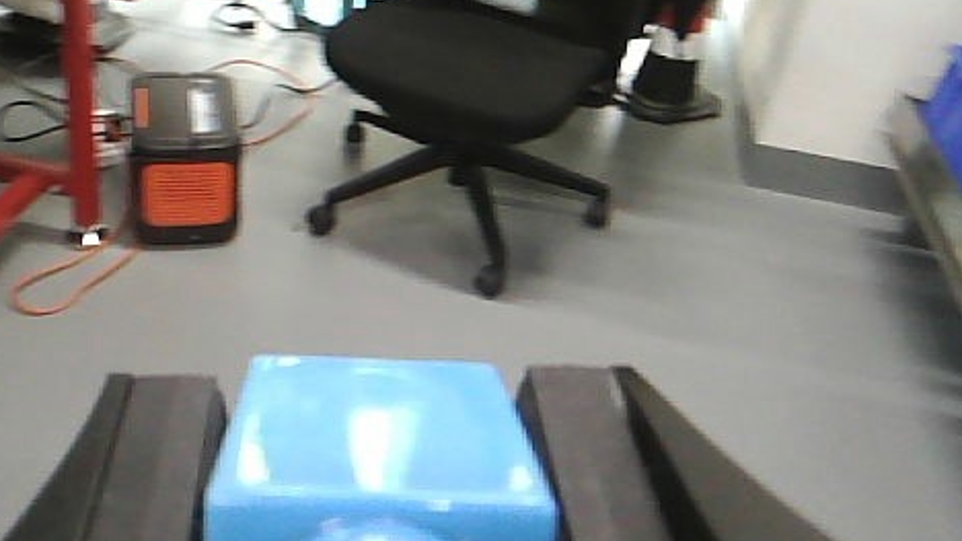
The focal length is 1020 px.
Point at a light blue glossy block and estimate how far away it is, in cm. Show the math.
Location: (336, 441)
Opposite edges: (206, 503), (553, 503)
Span in pixels = 553 - 206 = 347 px
True span ~ 3.0 cm
Distance = focal length * true span / span in pixels = 1020 * 3.0 / 347 = 8.8 cm
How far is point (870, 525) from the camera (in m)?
1.545
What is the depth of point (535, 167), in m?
2.129
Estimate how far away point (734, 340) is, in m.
1.880
